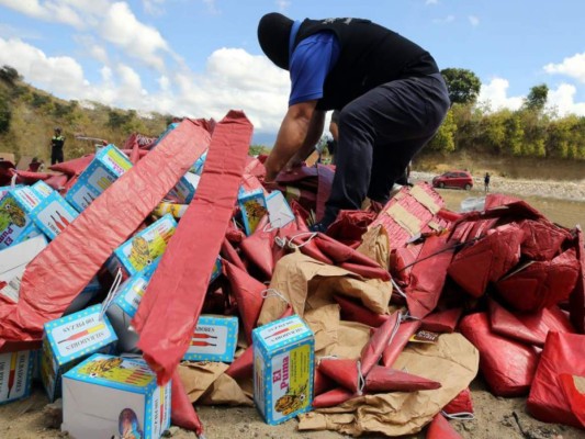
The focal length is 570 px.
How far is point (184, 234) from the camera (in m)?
1.950
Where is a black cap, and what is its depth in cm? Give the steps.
Location: (276, 37)
Opposite edges: (271, 12), (280, 67)
Apparent size = √((280 - 271)² + (67 - 12)²) = 56 px
Real size ≈ 25.6 cm
Distance = focal length × real size / apparent size = 570 × 25.6 / 56 = 260.6 cm
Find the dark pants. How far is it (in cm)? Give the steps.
Location: (383, 138)
Opposite edges: (323, 222), (435, 74)
Apparent size = √((435 - 323)² + (222 - 74)²) = 186 px
Real size ≈ 80.0 cm
Distance = focal length × real size / apparent size = 570 × 80.0 / 186 = 245.2 cm
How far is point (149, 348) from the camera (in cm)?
154.1
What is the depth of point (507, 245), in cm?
199.6
